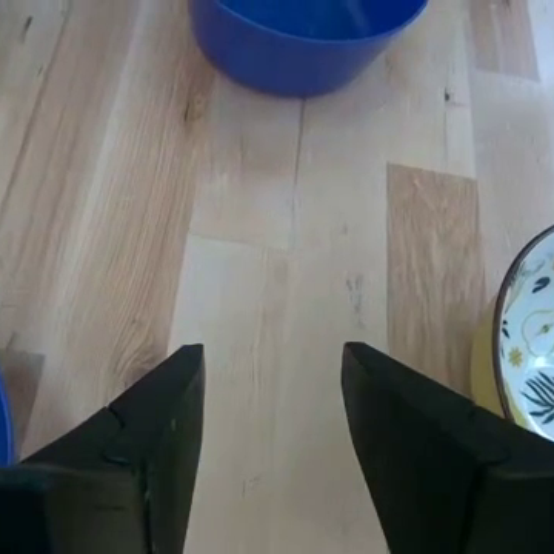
- Estimate how far the blue bowl at (293, 46) sits to the left or right of the gripper tips. Answer in millimetres. Roughly is fine.
- right by 14 mm
- What's the vertical misalignment between the gripper heading and the blue bowl at (293, 46), seen in the wrist cam? Answer in millimetres. Roughly is fine.
- up by 77 mm
- Advance the TCP 200 mm along its approach direction: would it remain short of the blue bowl at (293, 46)?
- no
